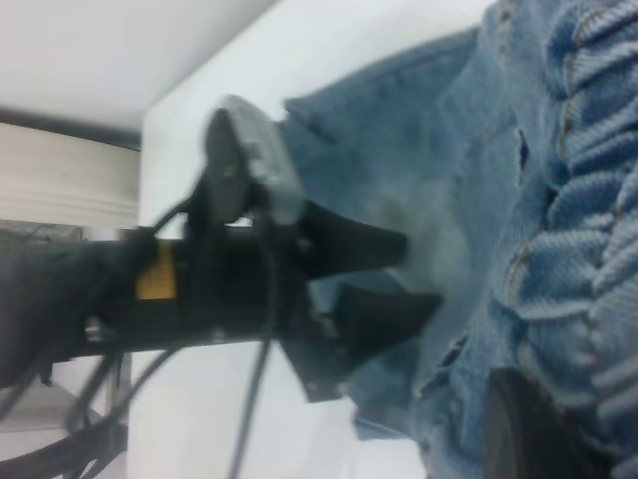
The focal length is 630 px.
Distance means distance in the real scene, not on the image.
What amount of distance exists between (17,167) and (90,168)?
0.12 m

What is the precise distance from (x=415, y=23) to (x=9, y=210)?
983 mm

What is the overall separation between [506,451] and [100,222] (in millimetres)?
1247

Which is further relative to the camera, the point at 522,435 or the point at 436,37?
the point at 436,37

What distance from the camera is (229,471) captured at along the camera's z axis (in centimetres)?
67.2

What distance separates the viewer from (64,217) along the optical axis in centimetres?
122.4

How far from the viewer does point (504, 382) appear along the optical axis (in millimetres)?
115

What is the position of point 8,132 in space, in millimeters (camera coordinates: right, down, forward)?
(-552, -191, 1144)

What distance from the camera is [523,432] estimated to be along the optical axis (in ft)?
0.32

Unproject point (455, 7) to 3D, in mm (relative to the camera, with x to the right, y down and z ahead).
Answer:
(87, -147, 406)

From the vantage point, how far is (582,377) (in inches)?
4.75

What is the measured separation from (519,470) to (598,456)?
0.123 ft

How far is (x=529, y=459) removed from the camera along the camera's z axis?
9.0 centimetres

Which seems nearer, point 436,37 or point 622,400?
point 622,400

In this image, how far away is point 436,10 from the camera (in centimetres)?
42.1

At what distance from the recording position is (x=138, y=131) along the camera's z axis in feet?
3.81

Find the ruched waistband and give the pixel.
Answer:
(607, 196)
